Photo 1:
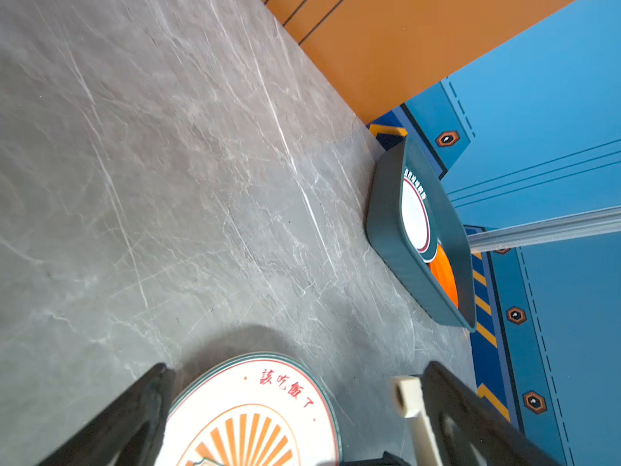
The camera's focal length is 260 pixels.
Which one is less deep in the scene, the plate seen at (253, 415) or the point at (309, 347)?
the plate seen at (253, 415)
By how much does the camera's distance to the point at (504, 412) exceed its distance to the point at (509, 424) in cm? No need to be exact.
around 64 cm
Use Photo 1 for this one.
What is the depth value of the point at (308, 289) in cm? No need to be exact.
around 32 cm
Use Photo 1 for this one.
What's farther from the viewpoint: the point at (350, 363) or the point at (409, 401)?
the point at (350, 363)
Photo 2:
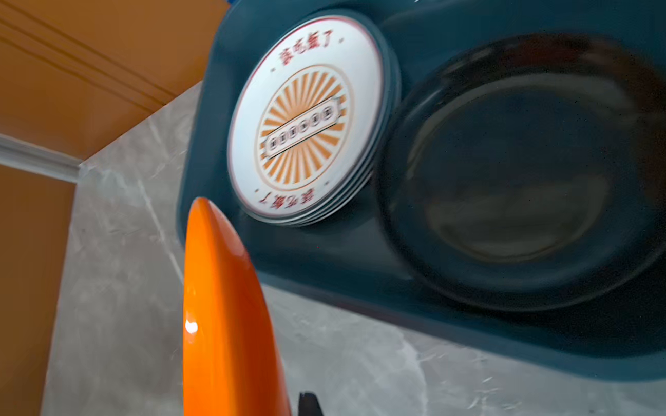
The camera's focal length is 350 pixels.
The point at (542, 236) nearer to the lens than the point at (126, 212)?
yep
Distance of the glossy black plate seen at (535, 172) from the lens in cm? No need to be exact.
around 22 cm
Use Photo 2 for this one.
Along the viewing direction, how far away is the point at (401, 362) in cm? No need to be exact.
around 25 cm
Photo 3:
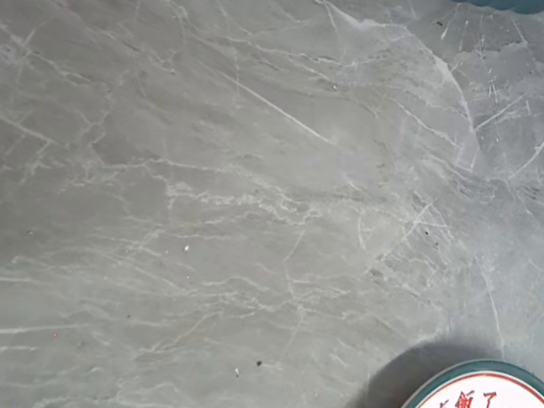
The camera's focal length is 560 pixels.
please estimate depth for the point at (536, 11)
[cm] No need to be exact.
around 39 cm
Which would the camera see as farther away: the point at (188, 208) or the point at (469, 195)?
the point at (469, 195)
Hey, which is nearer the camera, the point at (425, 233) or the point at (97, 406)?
the point at (97, 406)
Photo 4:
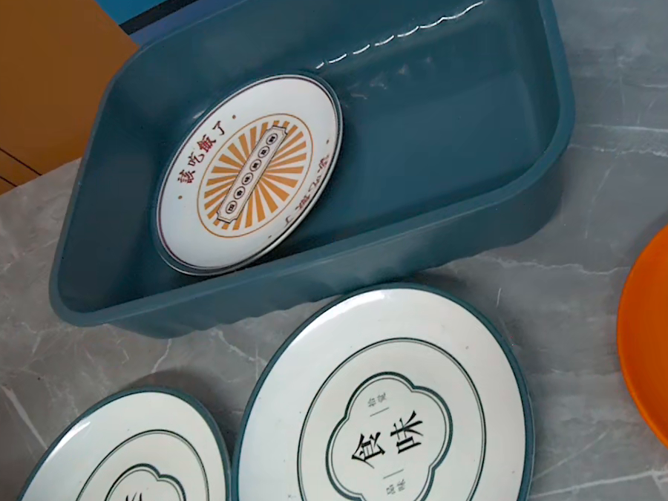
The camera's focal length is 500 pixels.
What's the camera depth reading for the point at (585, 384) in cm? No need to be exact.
around 24 cm
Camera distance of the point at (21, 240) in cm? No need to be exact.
around 59 cm
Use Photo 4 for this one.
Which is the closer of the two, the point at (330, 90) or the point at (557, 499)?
the point at (557, 499)
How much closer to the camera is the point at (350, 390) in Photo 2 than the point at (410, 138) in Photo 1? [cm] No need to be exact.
24 cm
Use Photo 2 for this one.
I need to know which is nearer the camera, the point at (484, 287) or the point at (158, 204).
the point at (484, 287)
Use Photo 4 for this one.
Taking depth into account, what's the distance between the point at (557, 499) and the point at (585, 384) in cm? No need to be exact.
around 6 cm
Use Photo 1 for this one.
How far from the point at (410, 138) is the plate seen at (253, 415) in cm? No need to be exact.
around 49 cm
